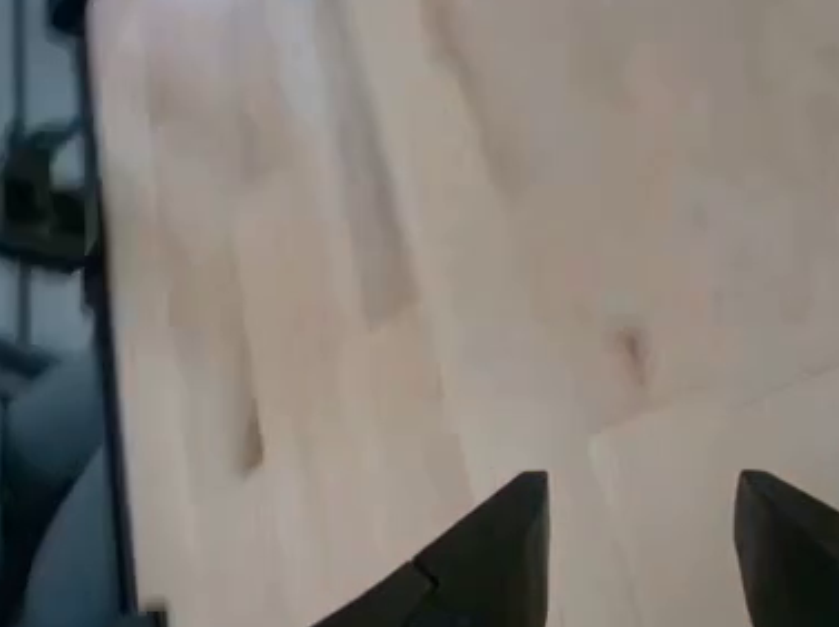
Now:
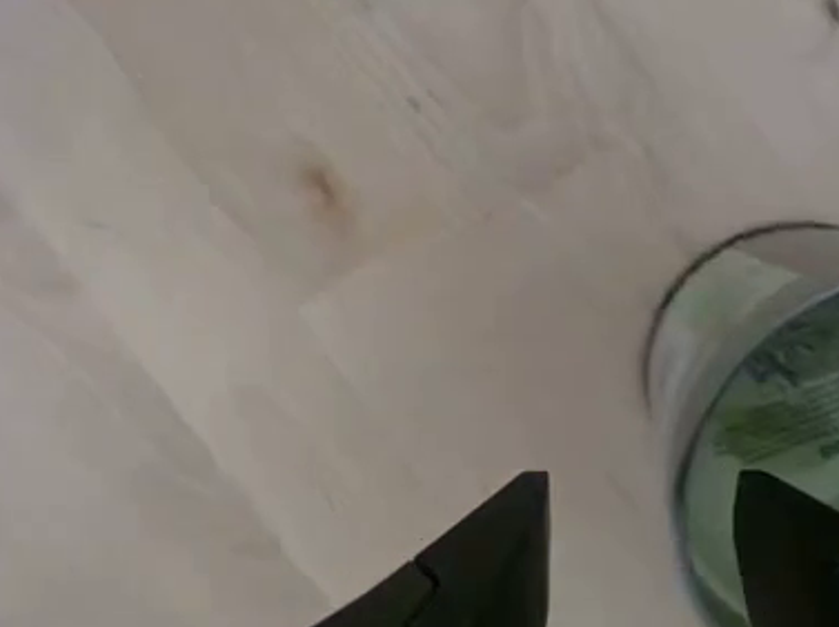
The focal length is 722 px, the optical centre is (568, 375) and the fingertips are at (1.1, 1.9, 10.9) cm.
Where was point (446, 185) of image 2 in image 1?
[736, 363]
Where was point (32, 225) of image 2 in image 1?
[434, 352]
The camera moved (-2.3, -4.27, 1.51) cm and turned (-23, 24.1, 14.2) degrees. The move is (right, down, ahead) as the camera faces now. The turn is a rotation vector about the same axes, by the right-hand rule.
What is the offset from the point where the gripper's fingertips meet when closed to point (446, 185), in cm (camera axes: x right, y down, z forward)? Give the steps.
Same point in image 1: (736, 363)
Lens distortion: small
Corrected for the turn = (736, 363) rotated by (23, -24.1, -14.2) degrees = (379, 48)
Disparity in y = 48 - 185 = -137 px
Pixels from centre = 48 - 375 = -327 px
Depth = (focal length · move down - pixels from centre · move ahead) / disparity = (722 · (-4.27) - (-327) · 1.51) / (-137) = (-3082.94 - (-493.77)) / (-137) = -2589.17 / (-137) = 18.9 cm
Right of the camera = (x - centre x) · depth / focal length = (446 - 568) · 18.9 / 722 = -3.2 cm
Down from the camera = (y - centre y) · depth / focal length = (185 - 375) · 18.9 / 722 = -5.0 cm
Offset = (right, down, depth) - fingertips = (-3.2, -5.0, 18.9) - (1.1, 1.9, 10.9) = (-4.3, -6.9, 8.0) cm
If I closed now, would that point be between the fingertips? no
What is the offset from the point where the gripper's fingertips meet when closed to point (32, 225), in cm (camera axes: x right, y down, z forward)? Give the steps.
Same point in image 1: (434, 352)
Lens distortion: small
Corrected for the turn = (434, 352) rotated by (23, -24.1, -14.2) degrees = (-13, 94)
Disparity in y = 94 - 225 = -131 px
Pixels from centre = 94 - 375 = -281 px
Depth = (focal length · move down - pixels from centre · move ahead) / disparity = (722 · (-4.27) - (-281) · 1.51) / (-131) = (-3082.94 - (-424.31)) / (-131) = -2658.63 / (-131) = 20.3 cm
Right of the camera ≈ -15.3 cm
Down from the camera ≈ -4.3 cm
Offset = (right, down, depth) - fingertips = (-15.3, -4.3, 20.3) - (1.1, 1.9, 10.9) = (-16.4, -6.2, 9.4) cm
If I closed now, would that point be between the fingertips? no
